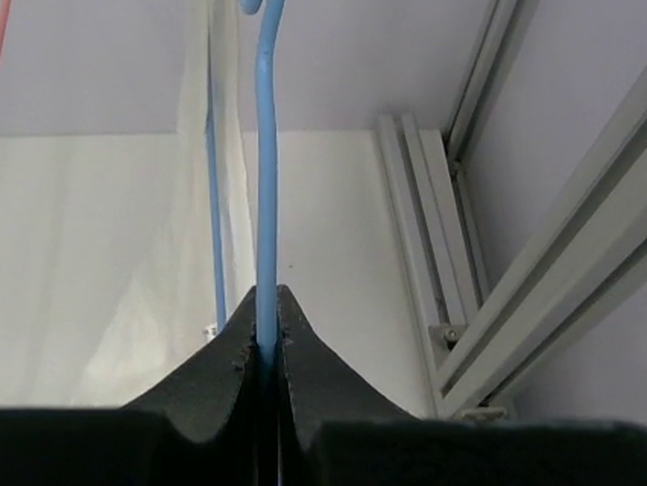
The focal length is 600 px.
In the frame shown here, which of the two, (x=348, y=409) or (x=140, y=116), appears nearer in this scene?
(x=348, y=409)

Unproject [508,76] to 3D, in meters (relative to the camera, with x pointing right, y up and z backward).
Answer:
(0.171, 0.155, -0.558)

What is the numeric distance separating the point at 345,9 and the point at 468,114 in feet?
0.612

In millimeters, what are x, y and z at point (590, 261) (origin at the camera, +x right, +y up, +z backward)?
(114, -8, -262)

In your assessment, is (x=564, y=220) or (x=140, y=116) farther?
(x=140, y=116)

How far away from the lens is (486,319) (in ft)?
1.251

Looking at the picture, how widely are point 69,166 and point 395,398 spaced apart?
1.383 feet

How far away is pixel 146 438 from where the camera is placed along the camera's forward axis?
35mm

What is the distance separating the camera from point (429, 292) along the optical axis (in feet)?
1.800

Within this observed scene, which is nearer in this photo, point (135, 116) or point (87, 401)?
point (87, 401)

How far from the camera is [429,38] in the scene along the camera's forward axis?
1.888ft

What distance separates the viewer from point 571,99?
0.447m

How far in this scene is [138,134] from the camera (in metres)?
0.664

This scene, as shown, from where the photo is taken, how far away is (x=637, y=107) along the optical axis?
0.217 m

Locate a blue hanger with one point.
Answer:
(271, 122)

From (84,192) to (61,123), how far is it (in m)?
0.089

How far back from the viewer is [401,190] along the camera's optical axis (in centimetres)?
61.3

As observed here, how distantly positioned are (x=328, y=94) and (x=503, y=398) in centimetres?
35.5
